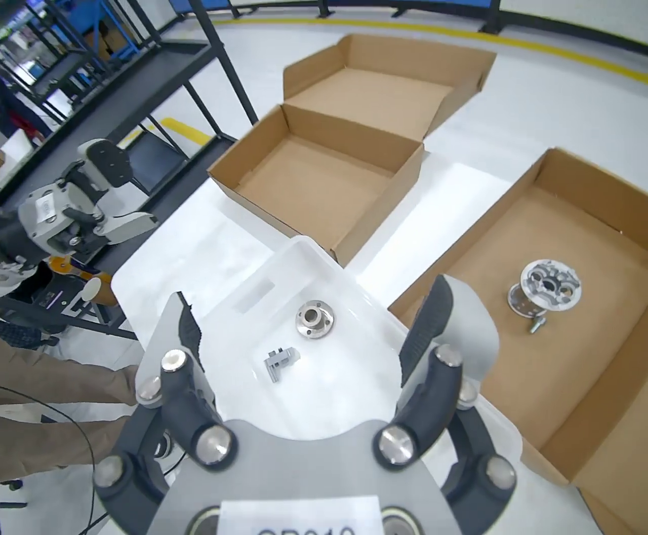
distance the flange near (315,317) and the spot at pixel (265,126)
Options: 765 millimetres | 393 millimetres
393 millimetres
Tell me which of the spot at pixel (496,342) and the flange near (315,317) is more distant from the lens.
Options: the spot at pixel (496,342) | the flange near (315,317)
the flange near (315,317)
What depth does the camera see the spot at pixel (132,443) at?
Options: 28 millimetres | 66 millimetres | 43 millimetres
66 millimetres
How far does the spot at pixel (113,232) lie from the point of view of this shot?
Options: 233 millimetres | 49 millimetres | 107 millimetres | 23 millimetres
233 millimetres
In the actual world, the spot at pixel (113,232) is how far from the spot at pixel (496,342)?
Options: 147 millimetres | 307 millimetres
307 millimetres
